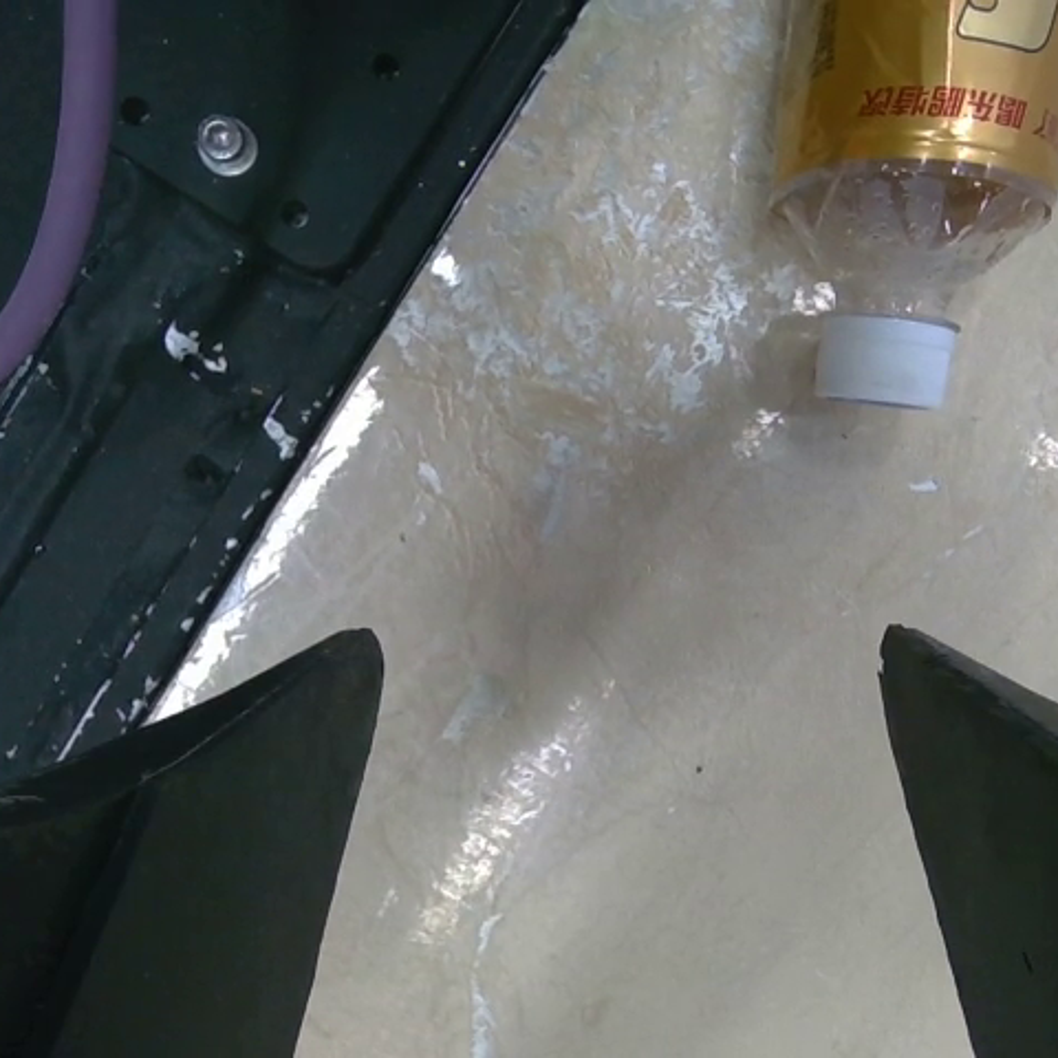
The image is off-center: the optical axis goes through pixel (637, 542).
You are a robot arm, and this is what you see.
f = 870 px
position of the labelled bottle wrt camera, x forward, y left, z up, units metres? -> (0.167, -0.057, 0.084)
